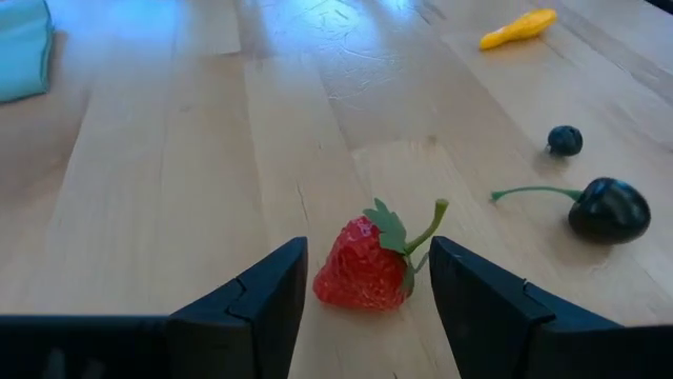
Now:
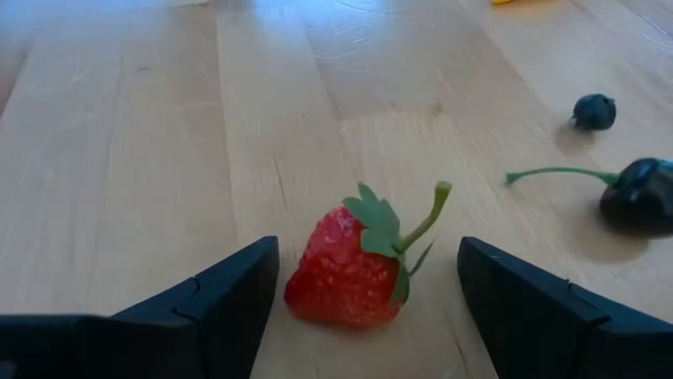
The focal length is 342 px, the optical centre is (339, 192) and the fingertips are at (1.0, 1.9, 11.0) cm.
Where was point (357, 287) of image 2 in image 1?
[371, 276]
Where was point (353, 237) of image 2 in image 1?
[372, 237]
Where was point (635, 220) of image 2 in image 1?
[597, 229]
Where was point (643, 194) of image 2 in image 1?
[599, 207]
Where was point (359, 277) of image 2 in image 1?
[373, 268]
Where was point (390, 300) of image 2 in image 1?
[398, 289]
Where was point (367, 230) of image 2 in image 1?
[383, 233]
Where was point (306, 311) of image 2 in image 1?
[331, 296]
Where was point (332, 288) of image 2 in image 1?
[352, 277]
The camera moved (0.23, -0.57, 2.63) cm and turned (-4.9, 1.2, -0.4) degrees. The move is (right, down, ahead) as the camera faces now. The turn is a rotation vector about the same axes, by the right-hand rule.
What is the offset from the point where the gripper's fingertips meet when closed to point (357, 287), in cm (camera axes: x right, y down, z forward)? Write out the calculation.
Match in image 1: (371, 276)
Lens distortion: small
Without the rotation = (371, 276) rotated by (4.9, -1.2, 0.4) degrees = (363, 246)
Parallax in y = 246 - 287 = -41 px
Pixels from centre = 246 - 192 = 54 px
Depth = (focal length × move down - pixels from centre × move ahead) / parallax = (342 × (-0.57) - 54 × 2.63) / (-41) = (-194.94 - 142.02) / (-41) = -336.96 / (-41) = 8.2 cm
Right of the camera = (x - centre x) × depth / focal length = (357 - 339) × 8.2 / 342 = 0.4 cm
Down from the camera = (y - centre y) × depth / focal length = (287 - 192) × 8.2 / 342 = 2.3 cm
Offset = (right, down, depth) - fingertips = (0.4, 2.3, 8.2) - (1.0, 1.9, 11.0) = (-0.6, 0.4, -2.8) cm
Between the fingers? maybe
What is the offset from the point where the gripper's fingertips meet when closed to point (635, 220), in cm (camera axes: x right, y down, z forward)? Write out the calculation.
Match in image 1: (597, 229)
Lens distortion: small
Without the rotation = (597, 229) rotated by (4.9, -1.2, 0.4) degrees = (584, 201)
Parallax in x = 584 - 635 = -51 px
Pixels from centre = 584 - 339 = 245 px
Depth = (focal length × move right - pixels from centre × move ahead) / parallax = (342 × 0.23 - 245 × 2.63) / (-51) = (78.66 - 644.35) / (-51) = -565.69 / (-51) = 11.1 cm
Right of the camera ≈ 9.8 cm
Down from the camera ≈ 0.9 cm
Offset = (right, down, depth) - fingertips = (9.8, 0.9, 11.1) - (1.0, 1.9, 11.0) = (8.8, -1.0, 0.1) cm
Between the fingers? no
